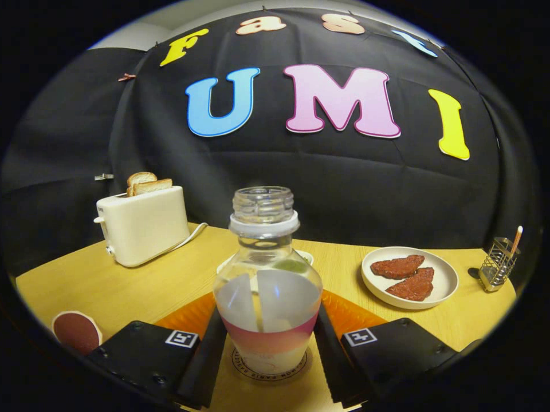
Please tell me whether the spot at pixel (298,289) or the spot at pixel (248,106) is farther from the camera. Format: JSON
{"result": "spot at pixel (248,106)"}
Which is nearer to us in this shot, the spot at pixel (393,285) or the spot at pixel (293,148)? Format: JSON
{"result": "spot at pixel (393,285)"}
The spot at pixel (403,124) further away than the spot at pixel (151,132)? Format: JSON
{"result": false}
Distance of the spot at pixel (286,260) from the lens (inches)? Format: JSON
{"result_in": 3.6}
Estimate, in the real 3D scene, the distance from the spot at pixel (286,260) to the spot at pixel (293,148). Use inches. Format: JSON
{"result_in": 19.1}
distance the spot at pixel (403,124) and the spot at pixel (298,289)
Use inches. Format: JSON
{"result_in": 23.4}
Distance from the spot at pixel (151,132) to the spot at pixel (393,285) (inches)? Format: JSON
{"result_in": 39.6}
